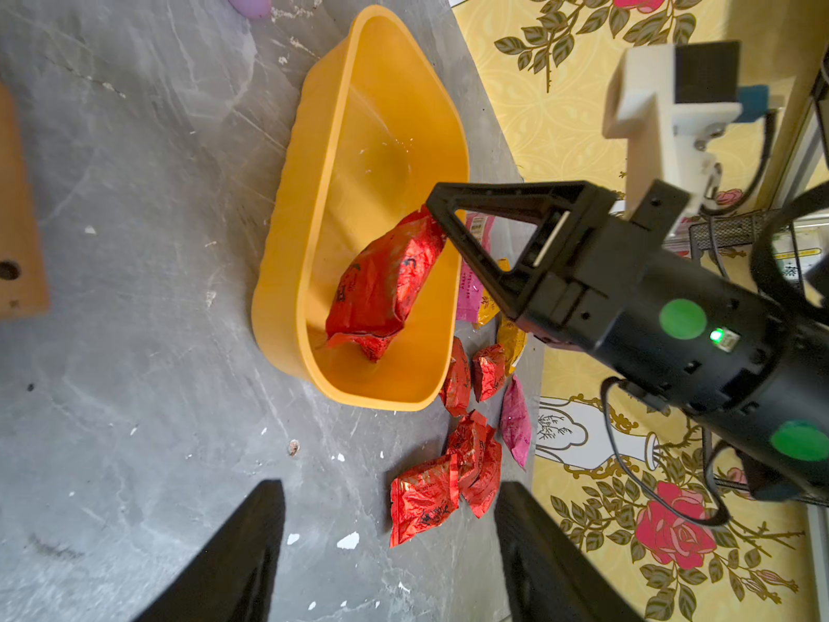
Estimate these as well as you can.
Q: How much does the wrist need to advance for the fingertips to be even with the shiny red foil tea bag at pixel (385, 282)? Tell me briefly.
A: 12.3cm forward.
